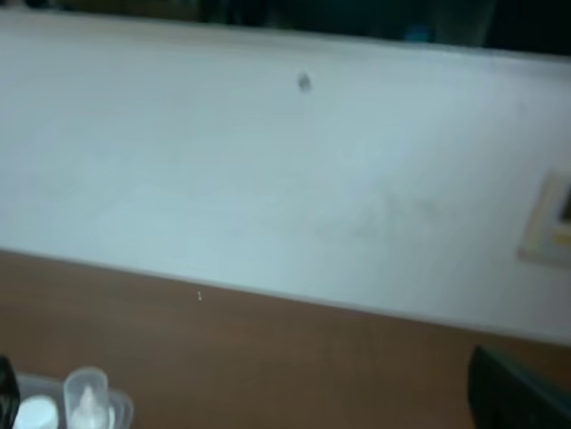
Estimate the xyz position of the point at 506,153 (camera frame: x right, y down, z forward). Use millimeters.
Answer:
(299, -84, 639)

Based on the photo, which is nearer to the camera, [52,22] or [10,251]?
[52,22]

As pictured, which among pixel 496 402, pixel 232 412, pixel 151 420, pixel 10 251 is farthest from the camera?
pixel 10 251

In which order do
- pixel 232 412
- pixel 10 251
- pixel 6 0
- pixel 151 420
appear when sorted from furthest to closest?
pixel 10 251
pixel 6 0
pixel 232 412
pixel 151 420

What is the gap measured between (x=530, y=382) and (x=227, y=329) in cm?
56.0

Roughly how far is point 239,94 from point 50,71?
0.940 feet

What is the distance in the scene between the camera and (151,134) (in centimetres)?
63.5

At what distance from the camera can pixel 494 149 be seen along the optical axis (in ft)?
2.09

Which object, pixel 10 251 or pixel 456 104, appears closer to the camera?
pixel 456 104

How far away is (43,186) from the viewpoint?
664 millimetres

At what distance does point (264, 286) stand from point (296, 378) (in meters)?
0.20

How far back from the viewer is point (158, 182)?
2.166 feet

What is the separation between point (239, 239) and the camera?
0.69 meters

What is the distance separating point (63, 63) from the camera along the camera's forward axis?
0.60 m

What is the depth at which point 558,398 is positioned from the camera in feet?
0.24

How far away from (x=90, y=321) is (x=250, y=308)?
0.775 ft

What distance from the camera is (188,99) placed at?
617 millimetres

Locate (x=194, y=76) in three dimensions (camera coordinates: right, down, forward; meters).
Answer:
(-0.131, -0.196, 0.607)

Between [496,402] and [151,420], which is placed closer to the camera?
[496,402]

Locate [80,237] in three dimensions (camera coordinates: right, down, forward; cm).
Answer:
(-34.7, 3.9, 69.4)

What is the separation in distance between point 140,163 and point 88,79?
0.14m

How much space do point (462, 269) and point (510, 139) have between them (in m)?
0.20

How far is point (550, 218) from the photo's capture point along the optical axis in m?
0.67
